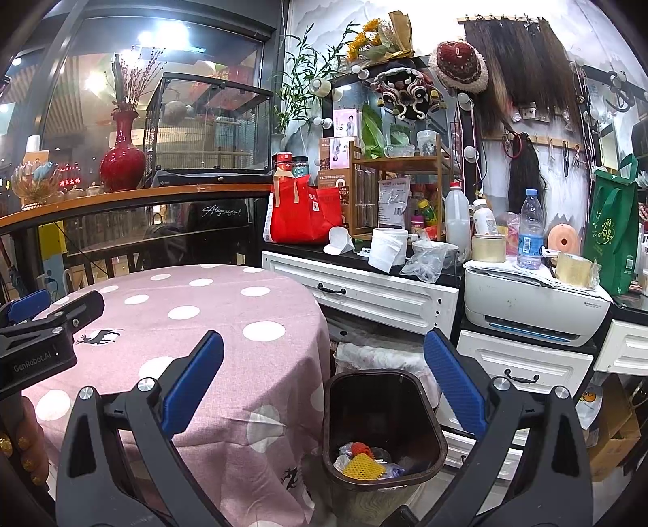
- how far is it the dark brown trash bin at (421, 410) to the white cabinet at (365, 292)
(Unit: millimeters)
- ~392 millimeters
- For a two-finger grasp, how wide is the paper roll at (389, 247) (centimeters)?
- About 10.1 centimeters.
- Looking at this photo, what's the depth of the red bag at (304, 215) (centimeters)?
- Somewhere near 90.9 centimeters.
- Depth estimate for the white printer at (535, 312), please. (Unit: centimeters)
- I'd say 40.7 centimeters.
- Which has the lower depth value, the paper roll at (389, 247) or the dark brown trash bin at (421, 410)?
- The dark brown trash bin is closer to the camera.
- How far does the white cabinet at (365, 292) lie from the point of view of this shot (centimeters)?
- The camera is 73.7 centimeters from the white cabinet at (365, 292).
